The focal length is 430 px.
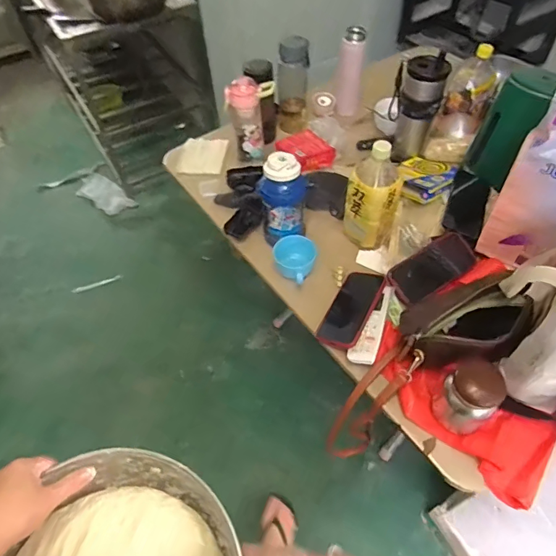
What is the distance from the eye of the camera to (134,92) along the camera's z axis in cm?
212.3

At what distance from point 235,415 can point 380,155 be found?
3.165 feet

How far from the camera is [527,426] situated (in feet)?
2.04

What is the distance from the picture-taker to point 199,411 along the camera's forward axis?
4.527 ft

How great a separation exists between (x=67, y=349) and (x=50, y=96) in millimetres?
1509

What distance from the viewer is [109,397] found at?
1.50 m

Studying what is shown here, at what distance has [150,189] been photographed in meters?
1.88

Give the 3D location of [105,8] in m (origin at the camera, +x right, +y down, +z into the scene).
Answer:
(-0.534, -0.834, 1.329)

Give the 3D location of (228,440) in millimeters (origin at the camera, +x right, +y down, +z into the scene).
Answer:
(-151, 500, 1325)

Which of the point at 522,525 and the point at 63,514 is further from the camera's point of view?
the point at 522,525

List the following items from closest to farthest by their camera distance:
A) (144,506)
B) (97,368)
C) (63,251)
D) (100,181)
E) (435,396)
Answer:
(144,506) → (435,396) → (97,368) → (63,251) → (100,181)

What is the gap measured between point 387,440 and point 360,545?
288mm

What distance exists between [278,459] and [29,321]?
102.0 centimetres

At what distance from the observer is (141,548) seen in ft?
1.55

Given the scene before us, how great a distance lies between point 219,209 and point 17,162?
161.0 cm

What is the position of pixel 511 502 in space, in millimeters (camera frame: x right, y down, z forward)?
(324, 311, 595)

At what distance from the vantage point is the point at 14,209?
6.130 ft

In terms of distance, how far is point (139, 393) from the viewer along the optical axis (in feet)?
5.25

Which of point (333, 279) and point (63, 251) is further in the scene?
point (63, 251)

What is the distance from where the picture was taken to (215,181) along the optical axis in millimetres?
951

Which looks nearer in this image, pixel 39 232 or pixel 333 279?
pixel 333 279

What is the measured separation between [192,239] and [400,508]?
1179mm

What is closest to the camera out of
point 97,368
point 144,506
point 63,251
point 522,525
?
point 144,506
